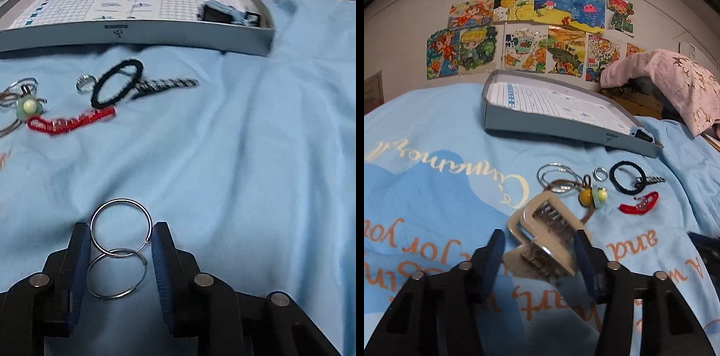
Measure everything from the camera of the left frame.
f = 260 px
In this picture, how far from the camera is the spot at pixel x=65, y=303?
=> Roughly 6.6 centimeters from the viewpoint.
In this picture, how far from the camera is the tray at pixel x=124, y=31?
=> Roughly 22.1 centimeters from the viewpoint.
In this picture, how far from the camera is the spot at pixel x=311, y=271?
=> Roughly 9.3 centimeters from the viewpoint.
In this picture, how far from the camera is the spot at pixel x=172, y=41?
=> Roughly 23.2 centimeters from the viewpoint.
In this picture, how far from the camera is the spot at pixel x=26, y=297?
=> Roughly 6.0 centimeters from the viewpoint.
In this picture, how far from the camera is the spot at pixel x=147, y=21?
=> Roughly 21.3 centimeters from the viewpoint.
